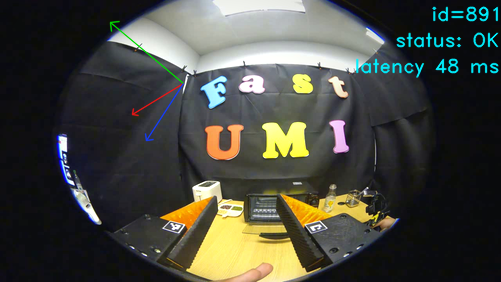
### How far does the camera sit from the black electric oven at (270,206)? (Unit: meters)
In this image, the depth of the black electric oven at (270,206) is roughly 0.584m.

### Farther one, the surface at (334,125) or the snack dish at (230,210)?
For the surface at (334,125) versus the snack dish at (230,210), the deeper object is the surface at (334,125).

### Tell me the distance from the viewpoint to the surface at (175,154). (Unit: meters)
In camera coordinates, the surface at (175,154) has a depth of 0.891m.

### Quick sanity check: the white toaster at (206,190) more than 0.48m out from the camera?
Yes

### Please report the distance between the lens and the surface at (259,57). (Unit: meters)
The surface at (259,57) appears at a camera distance of 1.192m.

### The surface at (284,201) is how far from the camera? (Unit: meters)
The surface at (284,201) has a depth from the camera of 0.119m.

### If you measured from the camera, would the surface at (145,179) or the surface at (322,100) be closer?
Between the surface at (145,179) and the surface at (322,100), the lens is nearest to the surface at (145,179).

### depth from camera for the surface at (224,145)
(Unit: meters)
The depth at the surface at (224,145) is 0.918m.

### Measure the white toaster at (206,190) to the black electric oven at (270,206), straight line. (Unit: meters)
The Euclidean distance from the white toaster at (206,190) to the black electric oven at (270,206) measures 0.360m.

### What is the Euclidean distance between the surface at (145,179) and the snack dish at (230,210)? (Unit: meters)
Measured point to point, the surface at (145,179) and the snack dish at (230,210) are 0.638m apart.

